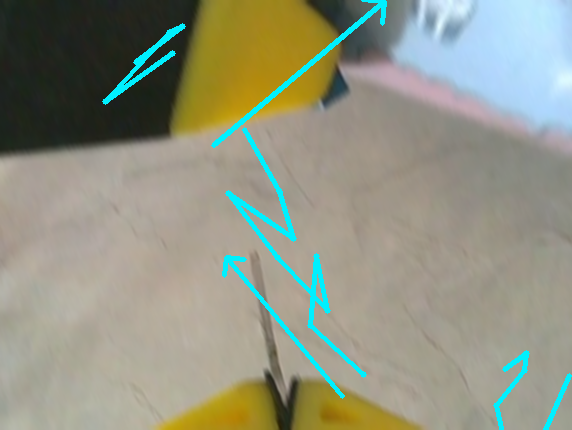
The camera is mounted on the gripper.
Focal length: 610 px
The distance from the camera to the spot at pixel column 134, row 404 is 27.8 cm.
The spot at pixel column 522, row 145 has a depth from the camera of 19.5 cm.
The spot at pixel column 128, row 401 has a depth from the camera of 28.1 cm.
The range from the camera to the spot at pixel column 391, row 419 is 7.9 cm.
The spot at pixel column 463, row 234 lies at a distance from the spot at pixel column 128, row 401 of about 17.2 cm.
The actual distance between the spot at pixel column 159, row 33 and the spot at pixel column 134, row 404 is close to 21.8 cm.
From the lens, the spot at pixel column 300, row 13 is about 11.4 cm away.
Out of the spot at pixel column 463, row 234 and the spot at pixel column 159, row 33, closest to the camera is the spot at pixel column 159, row 33.
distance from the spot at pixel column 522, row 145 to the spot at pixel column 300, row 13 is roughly 11.0 cm
